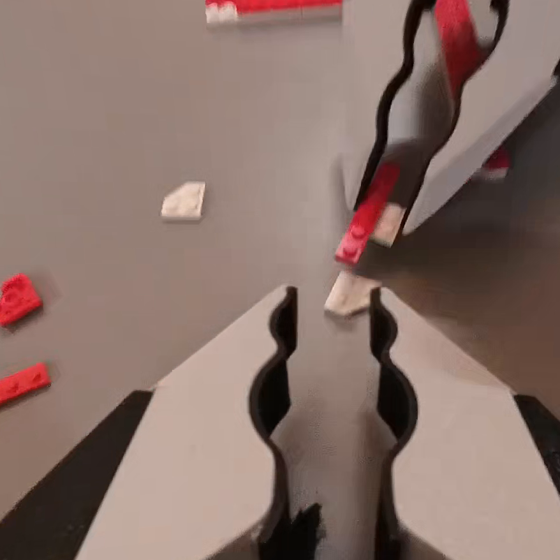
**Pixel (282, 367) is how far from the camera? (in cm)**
10.4 cm

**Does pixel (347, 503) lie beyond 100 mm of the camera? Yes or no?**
yes

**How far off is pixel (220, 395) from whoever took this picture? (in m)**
0.094 m

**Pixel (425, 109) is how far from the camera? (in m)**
0.233 m

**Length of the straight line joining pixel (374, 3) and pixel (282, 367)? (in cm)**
11.9 cm

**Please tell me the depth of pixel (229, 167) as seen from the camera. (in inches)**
9.1 in

